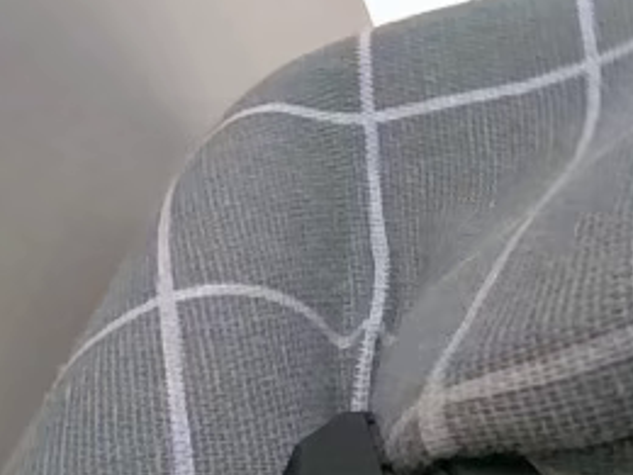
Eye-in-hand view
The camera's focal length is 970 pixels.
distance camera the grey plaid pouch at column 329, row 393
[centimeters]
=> roughly 11.2 centimeters
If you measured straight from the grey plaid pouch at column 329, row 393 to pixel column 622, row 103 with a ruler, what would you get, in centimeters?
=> roughly 5.8 centimeters
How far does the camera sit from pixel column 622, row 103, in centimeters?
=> roughly 13.4 centimeters
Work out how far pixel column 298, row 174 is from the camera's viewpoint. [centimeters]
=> roughly 14.5 centimeters
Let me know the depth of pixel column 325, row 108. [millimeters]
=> roughly 155 millimeters
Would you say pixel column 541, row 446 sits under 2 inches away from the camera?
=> no
